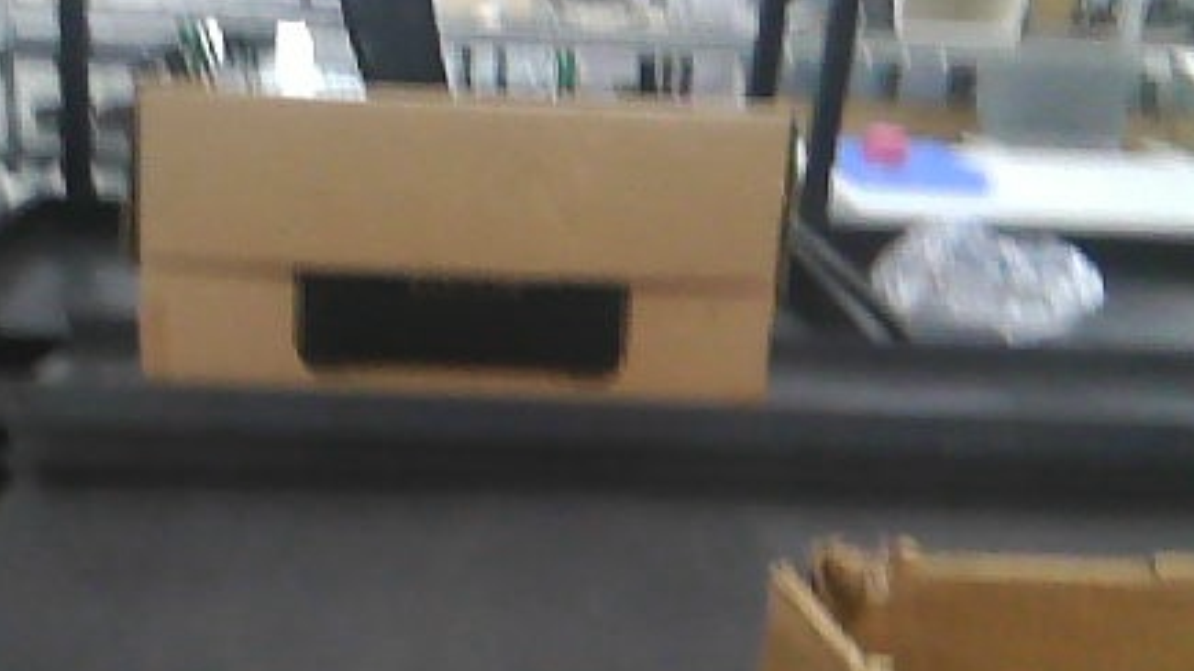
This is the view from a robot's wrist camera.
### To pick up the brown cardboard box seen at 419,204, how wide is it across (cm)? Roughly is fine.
About 20 cm.

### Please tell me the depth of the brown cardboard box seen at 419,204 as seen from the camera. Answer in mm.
The depth is 935 mm.

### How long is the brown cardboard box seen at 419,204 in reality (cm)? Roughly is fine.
44 cm.

